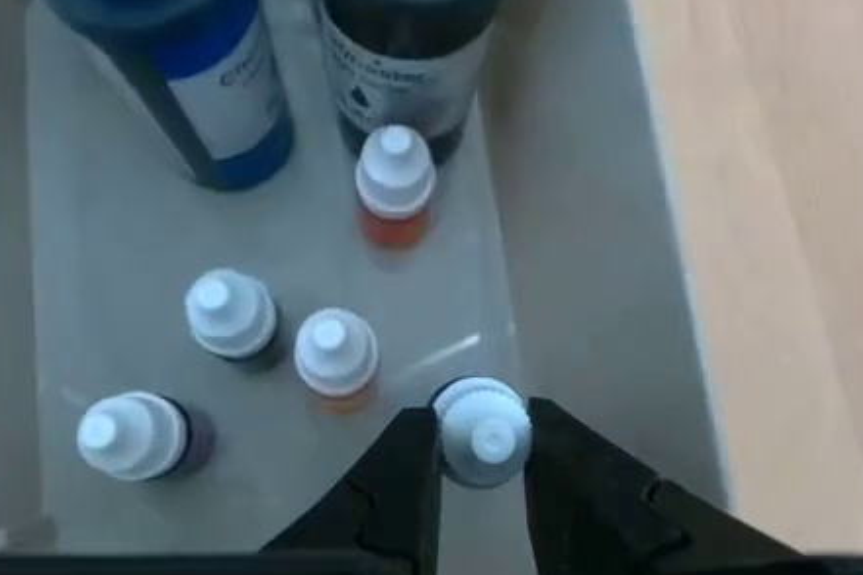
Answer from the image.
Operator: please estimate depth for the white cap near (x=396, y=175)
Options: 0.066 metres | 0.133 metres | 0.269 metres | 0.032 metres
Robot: 0.133 metres
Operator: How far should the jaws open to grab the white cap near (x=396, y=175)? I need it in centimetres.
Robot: 1.7 centimetres
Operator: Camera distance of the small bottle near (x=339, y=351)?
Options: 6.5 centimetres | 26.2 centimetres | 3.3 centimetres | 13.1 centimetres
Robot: 13.1 centimetres
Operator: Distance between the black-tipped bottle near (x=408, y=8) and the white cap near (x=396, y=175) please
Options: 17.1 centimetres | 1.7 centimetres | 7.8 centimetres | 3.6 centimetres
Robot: 3.6 centimetres
